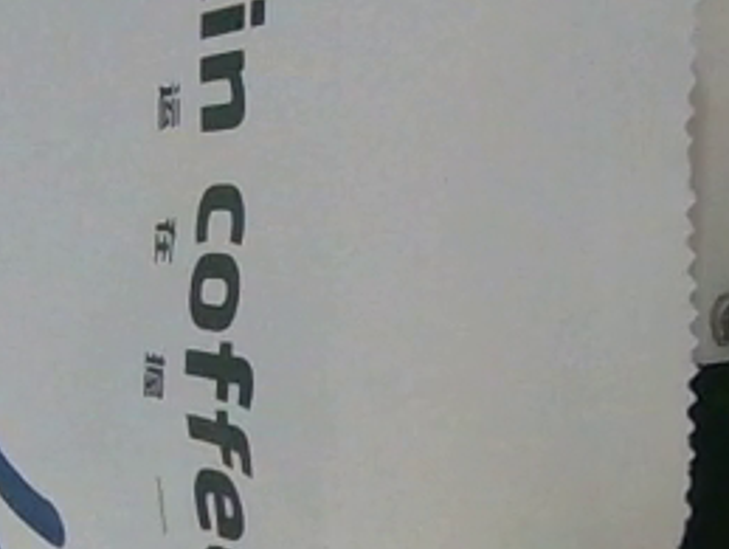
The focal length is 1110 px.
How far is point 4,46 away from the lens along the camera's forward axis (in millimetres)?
202

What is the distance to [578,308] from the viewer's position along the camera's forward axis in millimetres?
95

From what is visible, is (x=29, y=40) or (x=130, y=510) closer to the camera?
(x=130, y=510)

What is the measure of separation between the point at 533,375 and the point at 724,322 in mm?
39

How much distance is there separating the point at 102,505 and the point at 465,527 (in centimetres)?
8.3

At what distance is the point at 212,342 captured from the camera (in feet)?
0.474

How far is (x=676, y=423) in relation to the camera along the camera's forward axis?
8.7 cm

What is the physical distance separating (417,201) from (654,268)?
0.097 feet

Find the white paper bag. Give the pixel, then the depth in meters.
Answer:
(237, 190), 0.139 meters

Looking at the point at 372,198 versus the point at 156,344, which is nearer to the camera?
the point at 372,198

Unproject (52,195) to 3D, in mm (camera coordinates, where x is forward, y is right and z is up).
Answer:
(187, -48, 12)

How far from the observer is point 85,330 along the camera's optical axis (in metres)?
0.177

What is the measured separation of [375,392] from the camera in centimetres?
11.8

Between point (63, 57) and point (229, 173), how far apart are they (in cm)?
5.5

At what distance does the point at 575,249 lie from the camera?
0.313 feet

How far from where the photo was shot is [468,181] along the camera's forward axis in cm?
10.6

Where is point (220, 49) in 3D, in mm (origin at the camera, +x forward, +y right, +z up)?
(141, -17, 27)
